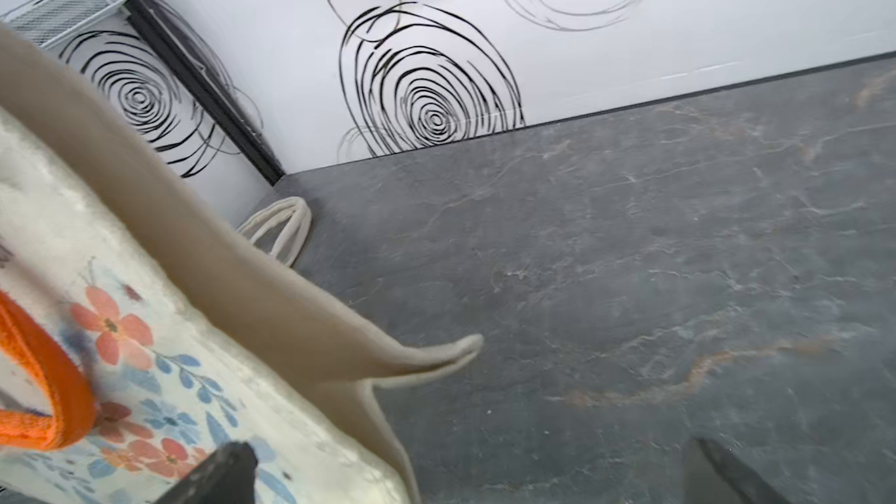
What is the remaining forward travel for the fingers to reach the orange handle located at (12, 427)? The gripper's remaining advance to be level with the orange handle located at (12, 427) is 8.2 centimeters.
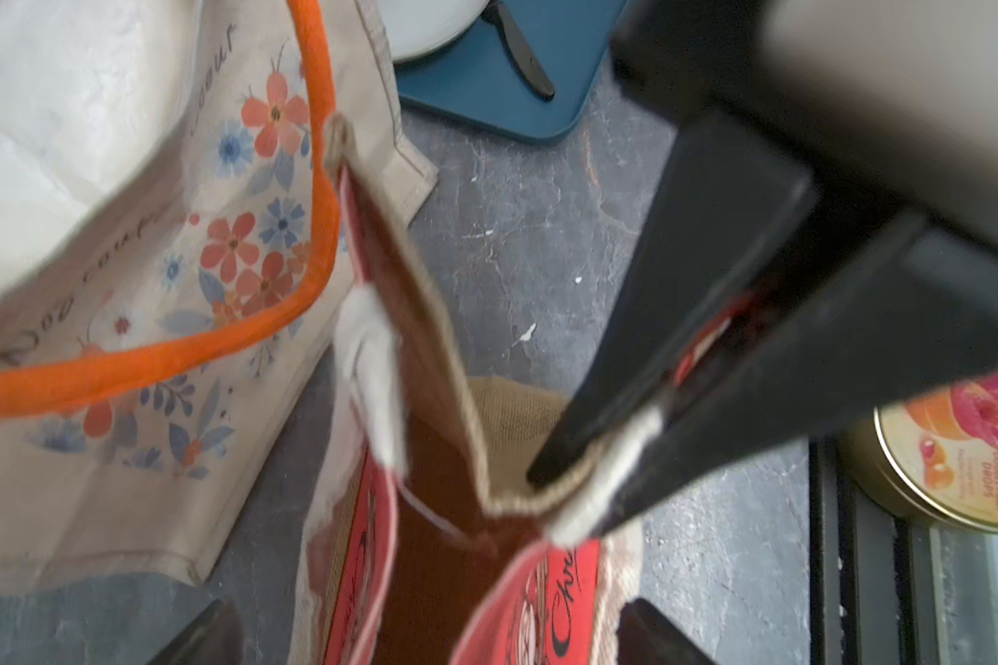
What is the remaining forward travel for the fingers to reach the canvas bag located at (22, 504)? The gripper's remaining advance to be level with the canvas bag located at (22, 504) is 8.7 centimeters.
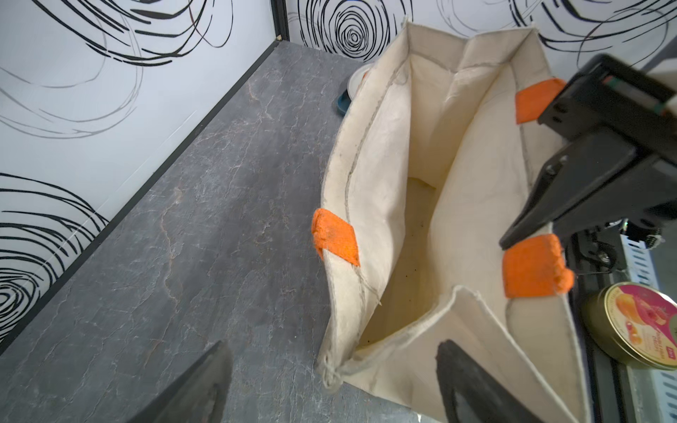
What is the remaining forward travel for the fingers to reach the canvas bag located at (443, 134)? The gripper's remaining advance to be level with the canvas bag located at (443, 134) is 26.0 centimeters.
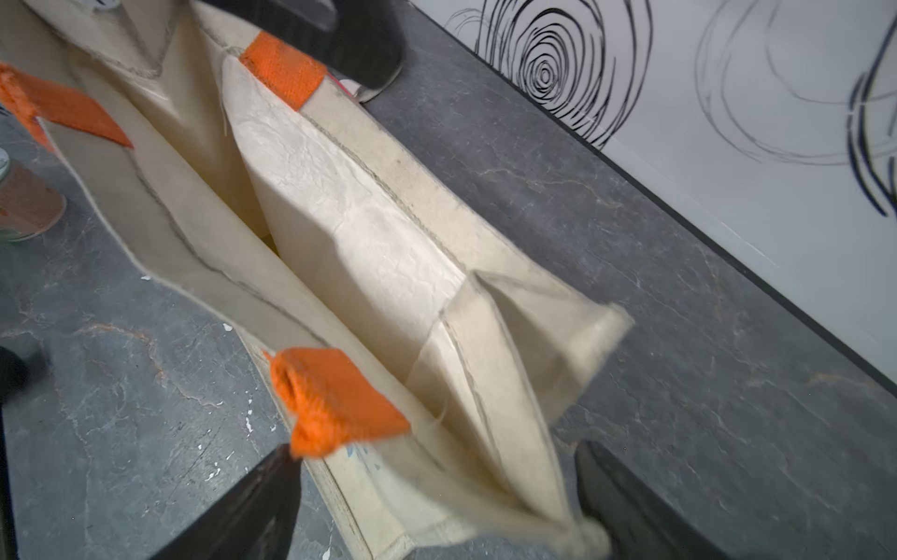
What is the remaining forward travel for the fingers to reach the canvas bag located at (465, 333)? The gripper's remaining advance to be level with the canvas bag located at (465, 333) is 3.4 centimeters.
